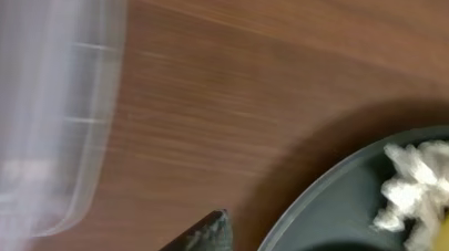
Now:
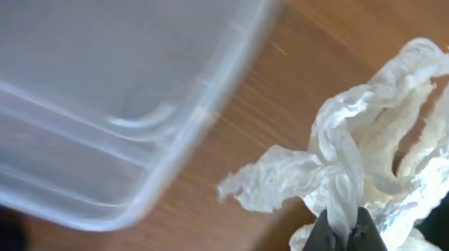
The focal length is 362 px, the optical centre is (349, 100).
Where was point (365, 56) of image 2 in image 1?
[251, 30]
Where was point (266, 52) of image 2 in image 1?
[135, 63]
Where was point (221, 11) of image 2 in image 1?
[60, 36]
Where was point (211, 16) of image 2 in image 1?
[50, 44]
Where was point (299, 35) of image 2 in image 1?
[166, 32]
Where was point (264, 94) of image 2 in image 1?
[152, 108]
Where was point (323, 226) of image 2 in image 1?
on the gripper
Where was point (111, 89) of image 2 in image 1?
out of view
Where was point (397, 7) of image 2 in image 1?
out of view
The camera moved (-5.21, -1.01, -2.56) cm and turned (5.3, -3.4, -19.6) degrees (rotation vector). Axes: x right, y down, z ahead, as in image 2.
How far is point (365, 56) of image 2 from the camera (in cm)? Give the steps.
Same point in image 1: (251, 30)
Lens distortion: small
Corrected for the turn = (251, 30) rotated by (-5.3, 3.4, 19.6) degrees = (297, 40)
Shift in x = 297 - 365 = -68 px
Pixels from centre = 297 - 349 = -52 px
Depth = (focal length * move right - pixels from centre * move ahead) / shift = (362 * (-5.21) - (-52) * (-2.56)) / (-68) = (-1886.02 - 133.12) / (-68) = -2019.14 / (-68) = 29.7 cm
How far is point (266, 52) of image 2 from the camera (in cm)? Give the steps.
Same point in image 1: (135, 63)
Lens distortion: small
Corrected for the turn = (135, 63) rotated by (-5.3, 3.4, 19.6) degrees = (183, 34)
Shift in x = 183 - 266 = -83 px
Pixels from centre = 183 - 349 = -166 px
Depth = (focal length * move right - pixels from centre * move ahead) / shift = (362 * (-5.21) - (-166) * (-2.56)) / (-83) = (-1886.02 - 424.96) / (-83) = -2310.98 / (-83) = 27.8 cm
